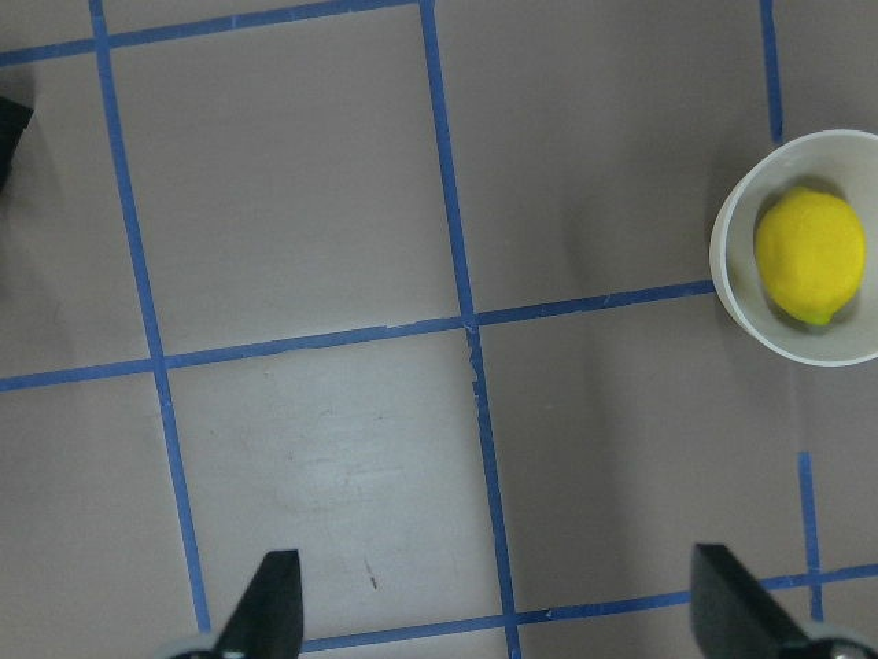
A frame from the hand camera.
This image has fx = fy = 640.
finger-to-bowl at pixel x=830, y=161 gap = 40.7 cm
